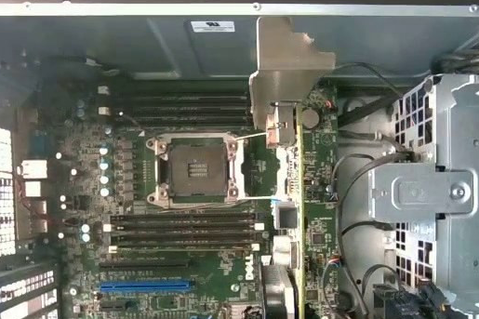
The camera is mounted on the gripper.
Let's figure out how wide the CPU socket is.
Around 3.4in
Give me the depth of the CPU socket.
Around 14.6in
